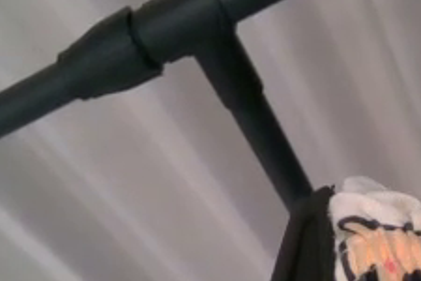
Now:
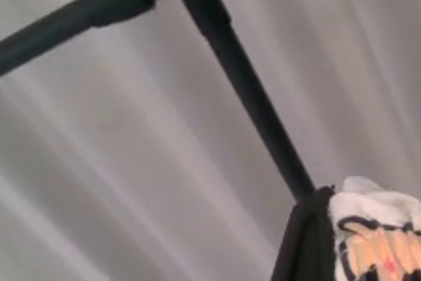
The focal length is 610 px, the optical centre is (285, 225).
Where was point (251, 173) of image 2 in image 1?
[262, 196]
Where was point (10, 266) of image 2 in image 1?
out of view
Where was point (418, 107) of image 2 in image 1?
out of view
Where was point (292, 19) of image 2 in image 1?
[311, 33]
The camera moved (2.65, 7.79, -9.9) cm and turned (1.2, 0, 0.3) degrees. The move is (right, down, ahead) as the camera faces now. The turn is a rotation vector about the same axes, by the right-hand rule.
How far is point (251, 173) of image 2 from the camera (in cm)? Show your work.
Same point in image 1: (262, 196)
Lens distortion: small
With the camera's turn undone = (262, 196) rotated by (-1.2, 0, -0.3) degrees = (262, 209)
Disparity in y = 209 − 173 = 36 px
Pixels from centre = 209 − 225 = -16 px
Depth = (focal length × move down − pixels from centre × move ahead) ÷ disparity = (610 × 7.79 − (-16) × (-9.9)) ÷ 36 = (4751.9 − 158.4) ÷ 36 = 4593.5 ÷ 36 = 127.6 cm
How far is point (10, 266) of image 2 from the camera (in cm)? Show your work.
Same point in image 1: out of view, so can't triangulate
Depth ≈ 133.0 cm
